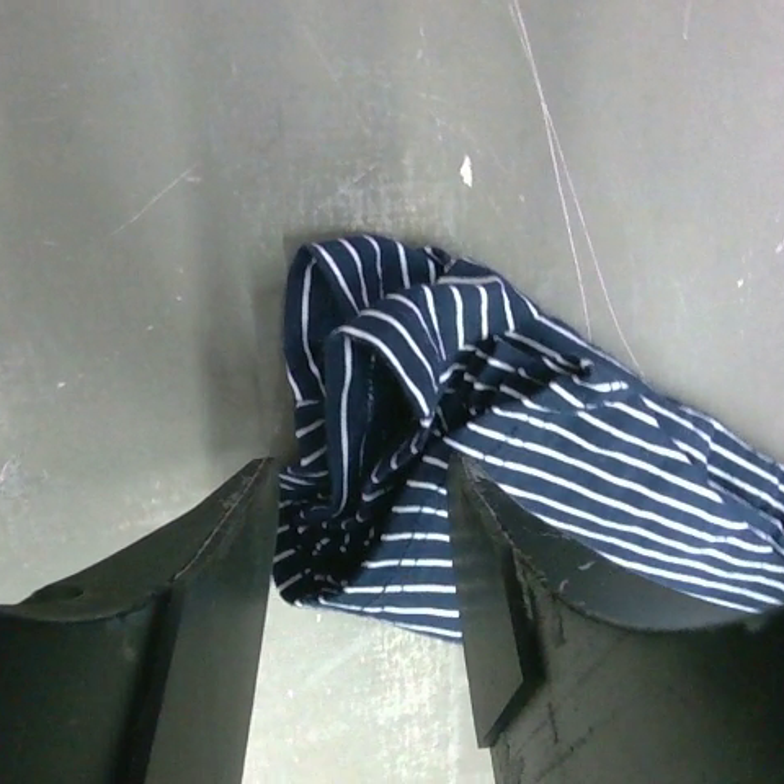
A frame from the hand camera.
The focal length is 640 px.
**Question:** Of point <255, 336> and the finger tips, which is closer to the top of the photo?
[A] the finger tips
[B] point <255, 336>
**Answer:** [B] point <255, 336>

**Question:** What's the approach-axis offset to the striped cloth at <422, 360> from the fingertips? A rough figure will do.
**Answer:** 1 centimeter

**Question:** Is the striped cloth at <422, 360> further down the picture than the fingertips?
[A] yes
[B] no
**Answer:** [B] no

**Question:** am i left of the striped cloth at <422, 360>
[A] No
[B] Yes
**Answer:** [B] Yes

